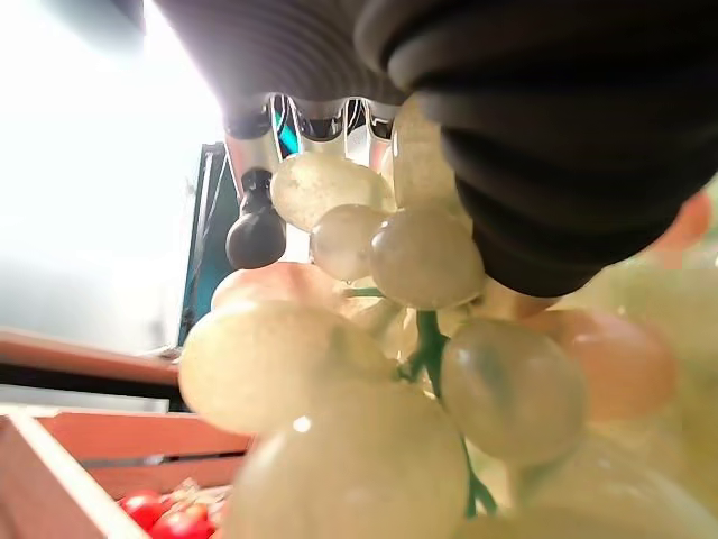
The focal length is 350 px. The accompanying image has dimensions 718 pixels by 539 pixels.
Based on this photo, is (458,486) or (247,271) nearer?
(458,486)

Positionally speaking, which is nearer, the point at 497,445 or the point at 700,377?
the point at 497,445

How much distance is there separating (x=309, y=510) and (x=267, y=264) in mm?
69

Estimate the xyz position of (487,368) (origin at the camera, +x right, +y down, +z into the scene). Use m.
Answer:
(0.026, 0.017, 0.074)

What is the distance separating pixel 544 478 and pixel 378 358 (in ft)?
0.139

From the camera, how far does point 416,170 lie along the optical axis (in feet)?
0.271

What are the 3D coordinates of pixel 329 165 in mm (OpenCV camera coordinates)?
(-12, -42, 117)

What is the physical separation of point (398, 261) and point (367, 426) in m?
0.034

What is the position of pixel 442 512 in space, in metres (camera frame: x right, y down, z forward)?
(0.015, 0.042, 0.067)

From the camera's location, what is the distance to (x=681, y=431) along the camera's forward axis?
94 mm

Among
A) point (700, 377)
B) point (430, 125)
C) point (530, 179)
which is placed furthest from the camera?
point (700, 377)

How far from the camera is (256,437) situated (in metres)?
0.078

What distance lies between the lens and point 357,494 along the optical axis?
63 millimetres

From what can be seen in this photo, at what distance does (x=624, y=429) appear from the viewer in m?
0.081

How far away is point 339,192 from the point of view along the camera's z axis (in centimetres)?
11.4

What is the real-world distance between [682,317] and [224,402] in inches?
6.11

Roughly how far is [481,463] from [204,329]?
0.070 m

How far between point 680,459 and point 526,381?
0.055 metres

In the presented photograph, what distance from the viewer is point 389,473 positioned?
65mm

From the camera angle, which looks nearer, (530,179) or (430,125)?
(530,179)

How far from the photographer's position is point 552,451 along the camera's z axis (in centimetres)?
7.2

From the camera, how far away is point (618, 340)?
0.081m

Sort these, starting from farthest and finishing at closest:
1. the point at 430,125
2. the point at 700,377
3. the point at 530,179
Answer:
the point at 700,377
the point at 430,125
the point at 530,179
